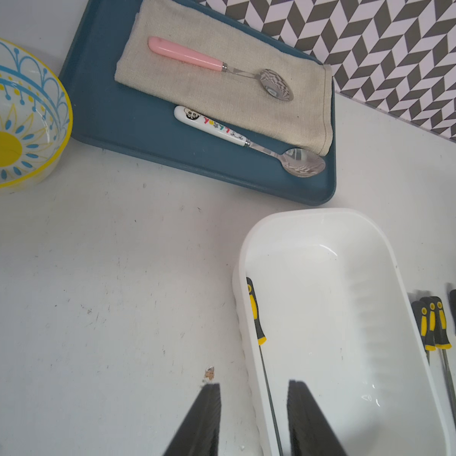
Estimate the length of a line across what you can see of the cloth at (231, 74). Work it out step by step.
Actual size ≈ 27.5 cm
Edge pixels: (130, 35), (330, 112)
Size in the image = sqrt((330 - 130)^2 + (112 - 35)^2) = 214 px
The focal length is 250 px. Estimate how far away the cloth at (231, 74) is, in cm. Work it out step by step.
Distance = focal length * actual size / size in the image = 250 * 27.5 / 214 = 32.1 cm
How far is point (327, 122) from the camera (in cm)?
36.0
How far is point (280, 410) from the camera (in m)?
0.247
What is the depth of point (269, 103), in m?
0.339
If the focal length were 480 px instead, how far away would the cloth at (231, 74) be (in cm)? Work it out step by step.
Distance = focal length * actual size / size in the image = 480 * 27.5 / 214 = 61.7 cm
